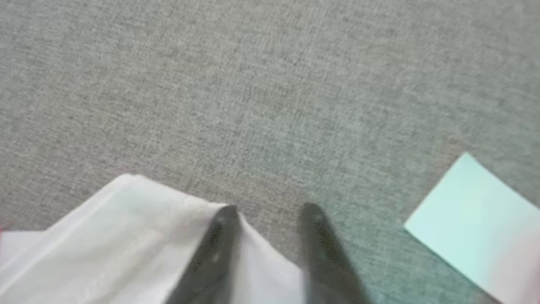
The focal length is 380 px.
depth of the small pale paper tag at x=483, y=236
Estimated at 94 millimeters.
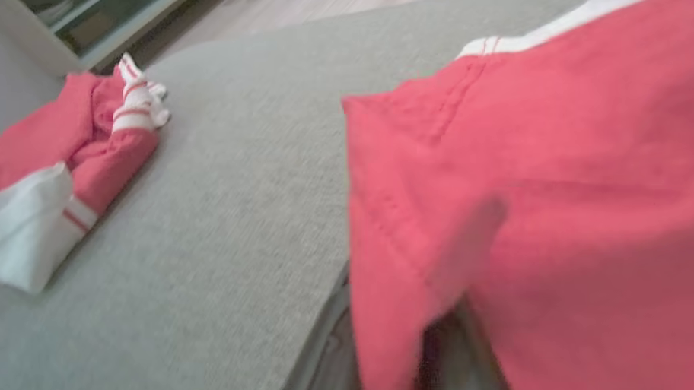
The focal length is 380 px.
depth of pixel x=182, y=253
Estimated at 210 millimeters.
